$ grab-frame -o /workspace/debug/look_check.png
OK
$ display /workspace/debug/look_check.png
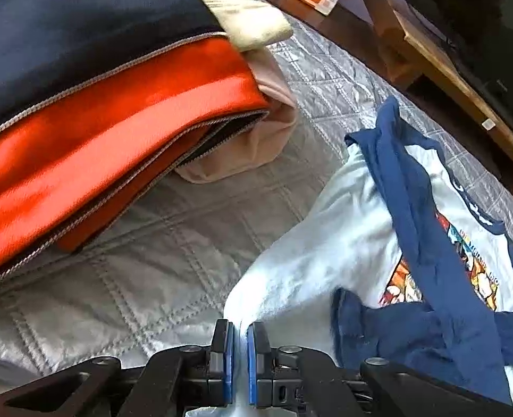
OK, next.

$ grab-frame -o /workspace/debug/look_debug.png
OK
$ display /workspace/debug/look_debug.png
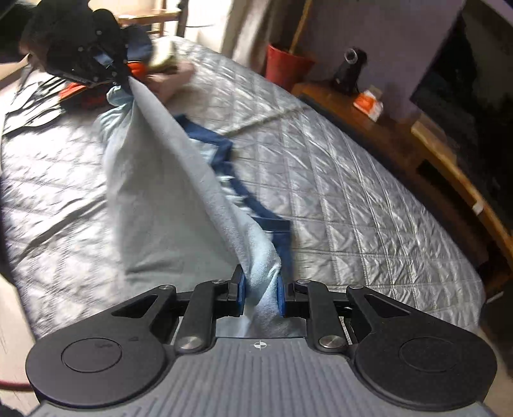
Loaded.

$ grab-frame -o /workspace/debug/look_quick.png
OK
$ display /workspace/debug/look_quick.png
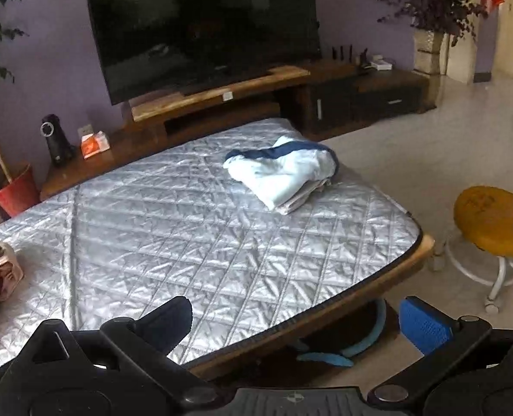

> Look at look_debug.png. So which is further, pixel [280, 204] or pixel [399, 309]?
Pixel [280, 204]
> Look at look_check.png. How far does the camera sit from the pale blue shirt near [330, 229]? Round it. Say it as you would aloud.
Twenty-six centimetres
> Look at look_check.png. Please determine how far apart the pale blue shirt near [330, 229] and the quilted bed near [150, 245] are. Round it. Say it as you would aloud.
Thirteen centimetres
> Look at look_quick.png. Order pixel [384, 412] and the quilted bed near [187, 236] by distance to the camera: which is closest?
Pixel [384, 412]
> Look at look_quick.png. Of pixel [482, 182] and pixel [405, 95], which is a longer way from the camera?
Pixel [405, 95]
